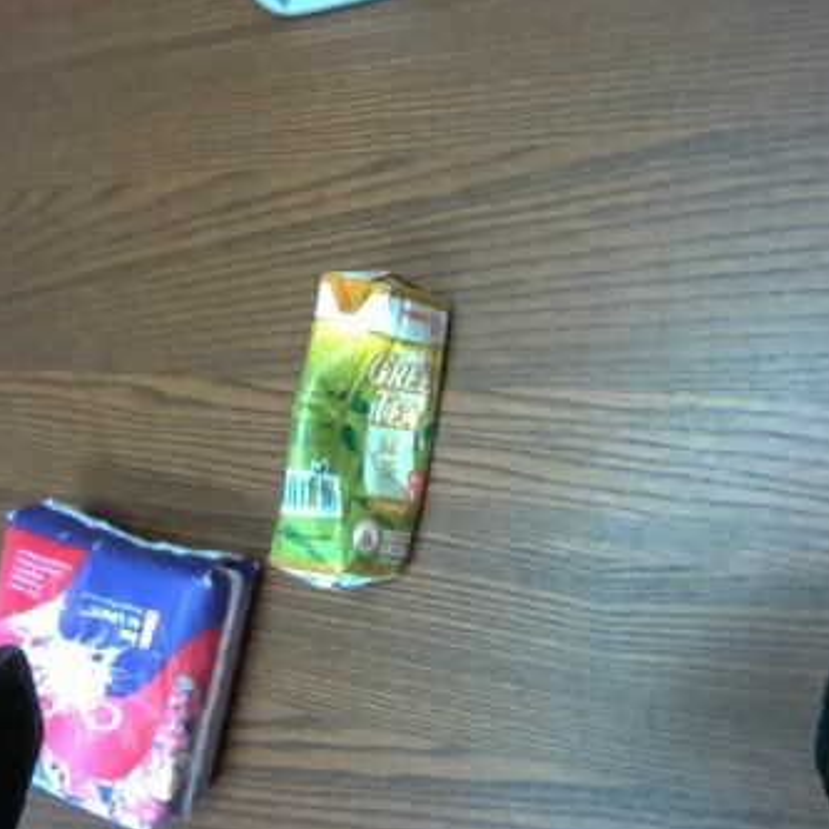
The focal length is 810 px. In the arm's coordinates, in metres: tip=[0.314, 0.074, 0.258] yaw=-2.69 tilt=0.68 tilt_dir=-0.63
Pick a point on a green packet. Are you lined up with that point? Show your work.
Green packet: pixel (362, 439)
Spot straight below the gripper: (652, 574)
Error right in the picture: about -0.117 m
Error up in the picture: about 0.058 m
Picture right, in the arm's axes = (cos(yaw), sin(yaw)) = (cos(-2.69), sin(-2.69)) = (-0.900, -0.436)
Picture up, in the arm's axes = (-sin(yaw), cos(yaw)) = (0.436, -0.900)
Move = error right * picture right + error up * picture up = -0.117 * (-0.900, -0.436) + 0.058 * (0.436, -0.900) = (0.131, -0.001) m
New position = tip + move = (0.314, 0.074) + (0.131, -0.001) = (0.445, 0.073) m
Length of the move = sqrt(0.131^2 + (-0.001)^2) = 0.131 m
Lined up (within 0.02 m)? 0.131 >= 0.02, so no
